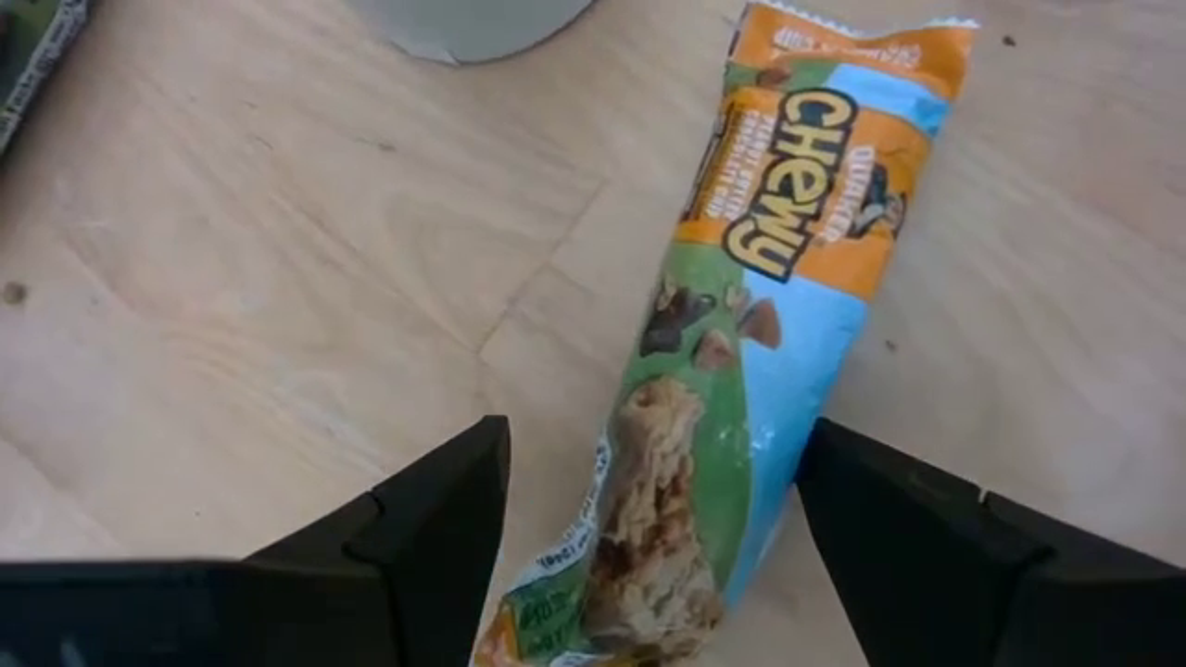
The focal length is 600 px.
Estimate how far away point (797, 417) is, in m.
0.096
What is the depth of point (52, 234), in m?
0.158
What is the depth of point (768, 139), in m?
0.101
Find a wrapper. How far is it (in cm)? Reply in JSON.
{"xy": [842, 93], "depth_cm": 9.9}
